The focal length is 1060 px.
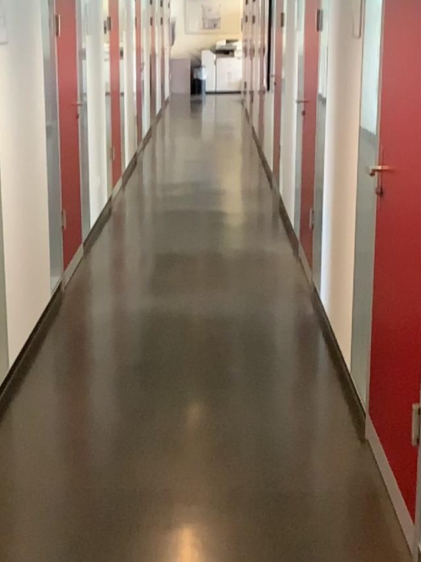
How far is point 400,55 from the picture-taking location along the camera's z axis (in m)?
3.58

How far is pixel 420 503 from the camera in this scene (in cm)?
314

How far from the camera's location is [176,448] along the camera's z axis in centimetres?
399

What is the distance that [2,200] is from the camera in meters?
4.47

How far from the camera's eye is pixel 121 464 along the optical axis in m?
3.85

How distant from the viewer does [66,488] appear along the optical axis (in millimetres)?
3640

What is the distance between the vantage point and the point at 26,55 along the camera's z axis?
4839 mm

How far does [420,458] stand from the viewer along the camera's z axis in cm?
316

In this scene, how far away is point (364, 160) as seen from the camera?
4.07 m
